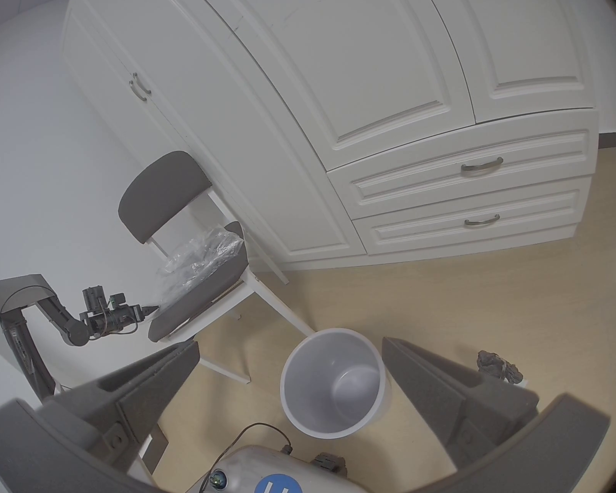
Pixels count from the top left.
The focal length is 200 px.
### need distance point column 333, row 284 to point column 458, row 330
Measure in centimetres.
~50.0 cm

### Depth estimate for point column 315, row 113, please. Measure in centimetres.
~42.9 cm

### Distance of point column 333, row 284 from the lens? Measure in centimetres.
~85.0 cm

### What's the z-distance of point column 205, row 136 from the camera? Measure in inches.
~21.7 in

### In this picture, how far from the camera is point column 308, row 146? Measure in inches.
~19.8 in

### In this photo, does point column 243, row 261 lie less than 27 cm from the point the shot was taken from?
no

